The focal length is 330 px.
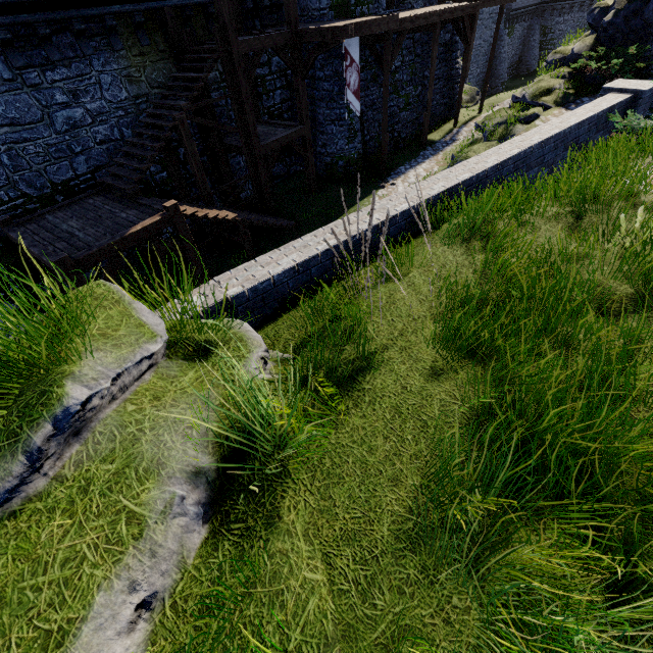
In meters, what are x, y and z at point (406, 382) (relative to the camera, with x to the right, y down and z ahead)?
(0.67, 0.46, 2.72)

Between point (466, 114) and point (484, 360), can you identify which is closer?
point (484, 360)

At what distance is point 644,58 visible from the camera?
1381 centimetres

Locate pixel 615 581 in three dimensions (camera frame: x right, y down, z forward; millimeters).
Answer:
(1521, 1339, 1717)

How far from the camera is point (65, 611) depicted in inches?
58.2

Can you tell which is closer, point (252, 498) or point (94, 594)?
point (94, 594)

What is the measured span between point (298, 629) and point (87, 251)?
29.2 ft

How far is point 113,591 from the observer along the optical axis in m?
1.59

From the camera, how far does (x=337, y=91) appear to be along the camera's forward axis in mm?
15086

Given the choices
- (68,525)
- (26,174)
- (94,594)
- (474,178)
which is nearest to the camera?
(94,594)

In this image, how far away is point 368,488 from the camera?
216 cm

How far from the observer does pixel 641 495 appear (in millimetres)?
1982

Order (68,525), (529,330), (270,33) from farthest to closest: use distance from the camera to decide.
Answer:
(270,33), (529,330), (68,525)

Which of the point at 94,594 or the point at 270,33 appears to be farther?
the point at 270,33

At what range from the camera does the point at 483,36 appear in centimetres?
3022

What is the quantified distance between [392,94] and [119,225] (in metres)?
16.5

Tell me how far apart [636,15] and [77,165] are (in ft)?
78.2

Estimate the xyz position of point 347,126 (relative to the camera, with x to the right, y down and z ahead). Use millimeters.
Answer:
(1015, -9729, 15844)

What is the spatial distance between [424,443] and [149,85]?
1547 cm

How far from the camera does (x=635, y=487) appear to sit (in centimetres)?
189

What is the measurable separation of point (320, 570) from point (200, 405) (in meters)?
1.34

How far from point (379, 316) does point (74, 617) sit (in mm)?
2915

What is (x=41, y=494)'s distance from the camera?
1.75 m
